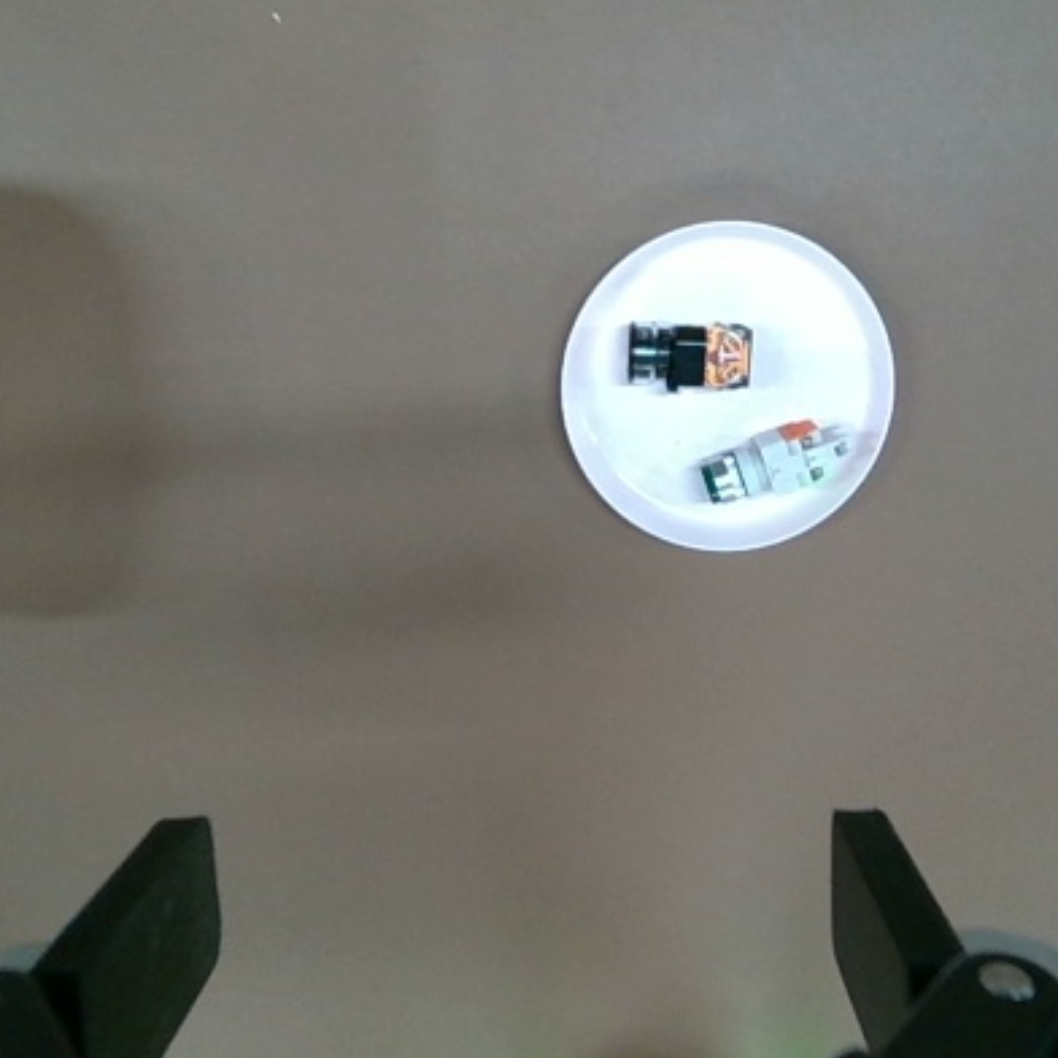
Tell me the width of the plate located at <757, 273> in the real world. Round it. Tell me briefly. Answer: 0.19 m wide.
